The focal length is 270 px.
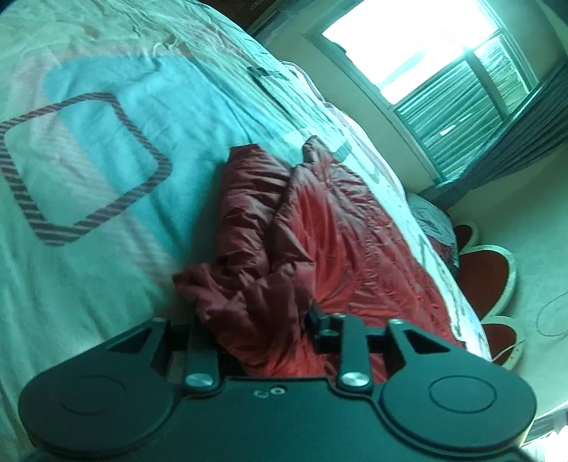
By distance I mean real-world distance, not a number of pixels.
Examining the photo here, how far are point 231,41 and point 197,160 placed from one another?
0.433 meters

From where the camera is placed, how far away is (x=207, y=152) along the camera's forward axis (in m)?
0.183

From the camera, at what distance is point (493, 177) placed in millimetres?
1387

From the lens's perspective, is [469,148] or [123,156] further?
[469,148]

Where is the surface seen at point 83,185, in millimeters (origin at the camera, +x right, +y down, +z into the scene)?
(-96, -29, 103)

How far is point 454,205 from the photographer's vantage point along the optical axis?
5.299ft

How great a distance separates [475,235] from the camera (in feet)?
4.851

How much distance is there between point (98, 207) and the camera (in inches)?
4.17

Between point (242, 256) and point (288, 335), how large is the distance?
0.131ft

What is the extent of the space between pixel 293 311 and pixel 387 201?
0.601m

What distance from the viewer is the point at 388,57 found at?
133.7cm

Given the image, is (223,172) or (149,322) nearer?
(149,322)

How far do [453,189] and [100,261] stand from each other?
1.970 m

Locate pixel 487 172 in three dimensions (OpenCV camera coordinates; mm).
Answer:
(1450, -496, 1382)

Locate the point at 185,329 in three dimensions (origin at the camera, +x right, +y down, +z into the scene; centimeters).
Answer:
(-3.5, 3.2, 9.2)

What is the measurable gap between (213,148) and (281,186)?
0.224ft

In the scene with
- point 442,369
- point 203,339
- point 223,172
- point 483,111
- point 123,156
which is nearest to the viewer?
point 442,369

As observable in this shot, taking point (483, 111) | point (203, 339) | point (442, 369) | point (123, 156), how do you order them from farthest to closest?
point (483, 111)
point (123, 156)
point (203, 339)
point (442, 369)

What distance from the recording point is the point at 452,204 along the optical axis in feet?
5.258

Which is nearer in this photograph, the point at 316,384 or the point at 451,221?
the point at 316,384

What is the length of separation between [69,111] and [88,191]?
0.066 metres

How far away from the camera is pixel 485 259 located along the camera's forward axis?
1.304 m

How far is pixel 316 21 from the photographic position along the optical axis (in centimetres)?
121.0
